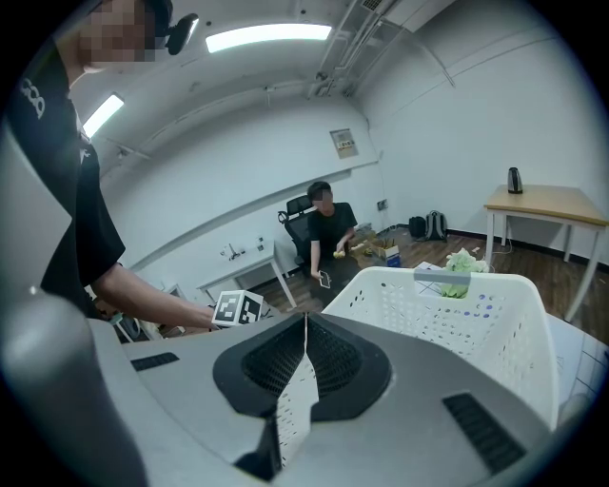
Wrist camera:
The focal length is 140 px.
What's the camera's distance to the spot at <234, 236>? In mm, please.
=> About 2286 millimeters
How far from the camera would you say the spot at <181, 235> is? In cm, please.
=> About 203.9 centimeters
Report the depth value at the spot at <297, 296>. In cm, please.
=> About 199.6 centimeters
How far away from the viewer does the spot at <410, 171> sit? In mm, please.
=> About 1993 millimeters
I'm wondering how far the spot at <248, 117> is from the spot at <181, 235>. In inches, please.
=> About 91.7 inches
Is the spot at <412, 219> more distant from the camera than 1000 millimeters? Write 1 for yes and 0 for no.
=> 1
